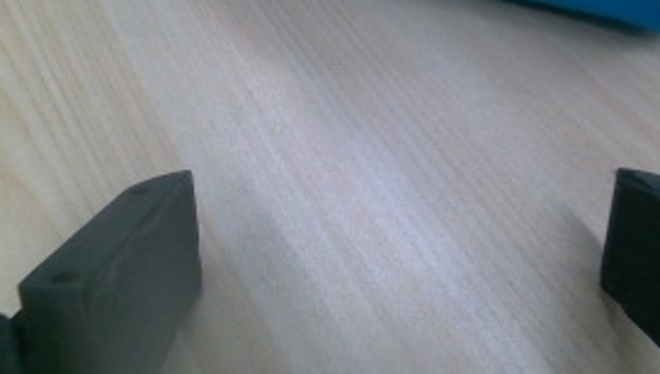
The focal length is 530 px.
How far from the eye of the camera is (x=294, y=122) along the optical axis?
0.396 ft

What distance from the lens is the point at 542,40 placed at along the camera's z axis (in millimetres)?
128

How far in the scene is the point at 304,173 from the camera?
0.114 m

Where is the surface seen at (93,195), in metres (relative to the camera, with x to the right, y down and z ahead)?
(-0.050, 0.002, 0.115)

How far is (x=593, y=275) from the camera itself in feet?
0.331

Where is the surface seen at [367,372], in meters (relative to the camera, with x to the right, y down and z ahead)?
(0.007, 0.033, 0.095)

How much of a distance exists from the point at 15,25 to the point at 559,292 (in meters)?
0.146

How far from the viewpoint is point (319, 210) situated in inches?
4.34

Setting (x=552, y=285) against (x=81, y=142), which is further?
(x=81, y=142)

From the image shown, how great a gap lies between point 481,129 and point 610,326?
4.8 cm

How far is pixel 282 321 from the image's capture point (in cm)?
10.0

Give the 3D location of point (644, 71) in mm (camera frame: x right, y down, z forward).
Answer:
(76, -28, 122)

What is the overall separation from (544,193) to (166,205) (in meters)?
0.076

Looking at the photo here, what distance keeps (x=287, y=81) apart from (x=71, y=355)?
0.080 metres

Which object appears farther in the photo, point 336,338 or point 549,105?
point 549,105

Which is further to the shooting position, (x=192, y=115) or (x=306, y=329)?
(x=192, y=115)

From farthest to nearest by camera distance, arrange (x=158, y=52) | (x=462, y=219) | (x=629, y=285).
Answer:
(x=158, y=52) > (x=462, y=219) > (x=629, y=285)

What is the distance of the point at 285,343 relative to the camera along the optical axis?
99mm

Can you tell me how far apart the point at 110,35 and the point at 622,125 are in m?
0.126

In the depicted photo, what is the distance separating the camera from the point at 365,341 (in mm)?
98

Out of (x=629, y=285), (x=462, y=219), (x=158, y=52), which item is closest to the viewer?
(x=629, y=285)

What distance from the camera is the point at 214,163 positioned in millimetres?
117

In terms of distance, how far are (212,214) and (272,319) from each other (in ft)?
0.085
